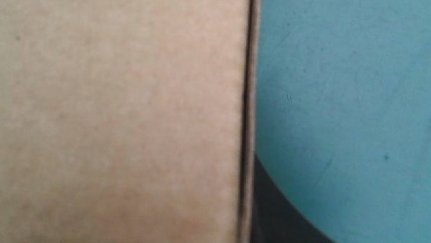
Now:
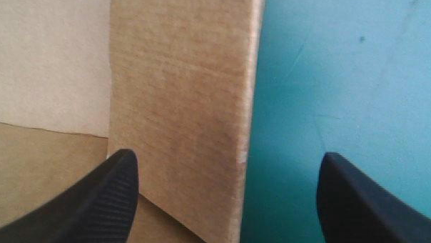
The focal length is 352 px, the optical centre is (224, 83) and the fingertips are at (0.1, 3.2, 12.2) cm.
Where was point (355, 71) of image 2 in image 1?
[382, 189]
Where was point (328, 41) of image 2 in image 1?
[355, 158]
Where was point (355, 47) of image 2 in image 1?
[381, 165]
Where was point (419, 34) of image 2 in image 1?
out of view
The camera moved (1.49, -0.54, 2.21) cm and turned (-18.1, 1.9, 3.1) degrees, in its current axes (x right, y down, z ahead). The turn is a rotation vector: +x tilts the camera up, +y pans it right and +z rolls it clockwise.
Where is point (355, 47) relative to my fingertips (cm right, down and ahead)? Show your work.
In image 1: (381, 165)
Lens distortion: small
Without the rotation = (381, 165) rotated by (18.1, -1.9, -3.1) degrees = (365, 44)
Disparity in x = 365 − 355 = 10 px
Pixels from centre = 365 − 224 = 141 px
Depth = (focal length × move right − pixels from centre × move ahead) ÷ disparity = (352 × 1.49 − 141 × 2.21) ÷ 10 = (524.48 − 311.61) ÷ 10 = 212.87 ÷ 10 = 21.3 cm
Right of the camera = (x − centre x) × depth ÷ focal length = (355 − 224) × 21.3 ÷ 352 = 7.9 cm
Down from the camera = (y − centre y) × depth ÷ focal length = (47 − 83) × 21.3 ÷ 352 = -2.2 cm
From the fingertips = (right, down, depth) − fingertips = (7.9, -2.2, 21.3) − (0.1, 3.2, 12.2) = (7.8, -5.4, 9.1) cm
Would the fingertips close on that exact spot? no
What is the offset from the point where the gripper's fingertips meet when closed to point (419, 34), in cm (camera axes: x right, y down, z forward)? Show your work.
In image 1: out of view, so can't triangulate
Depth ≈ 21.4 cm
Right of the camera ≈ 11.7 cm
Down from the camera ≈ -2.9 cm
From the fingertips = (right, down, depth) − fingertips = (11.7, -2.9, 21.4) − (0.1, 3.2, 12.2) = (11.6, -6.1, 9.2) cm
Would the fingertips close on that exact spot? no
